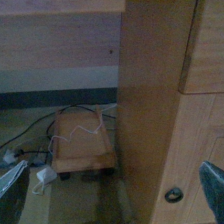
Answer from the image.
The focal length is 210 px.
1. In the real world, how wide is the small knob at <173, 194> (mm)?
40 mm
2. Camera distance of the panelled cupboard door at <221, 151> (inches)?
16.3 in
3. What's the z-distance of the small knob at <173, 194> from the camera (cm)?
46.9 cm
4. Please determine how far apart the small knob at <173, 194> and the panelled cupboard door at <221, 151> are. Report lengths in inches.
5.5 in
